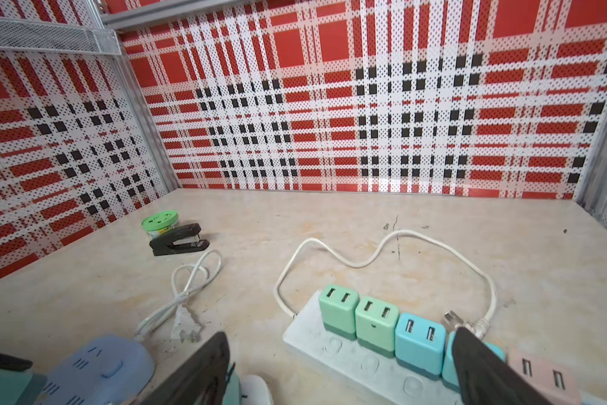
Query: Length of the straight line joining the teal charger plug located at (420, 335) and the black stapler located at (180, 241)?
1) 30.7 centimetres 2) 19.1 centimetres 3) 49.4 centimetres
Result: 3
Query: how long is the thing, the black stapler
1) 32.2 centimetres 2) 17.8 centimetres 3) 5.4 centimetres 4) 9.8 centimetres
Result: 4
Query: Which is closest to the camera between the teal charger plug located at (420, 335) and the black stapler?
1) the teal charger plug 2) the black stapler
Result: 1
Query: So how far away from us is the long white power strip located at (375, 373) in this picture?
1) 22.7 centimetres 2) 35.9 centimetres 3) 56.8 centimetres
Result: 1
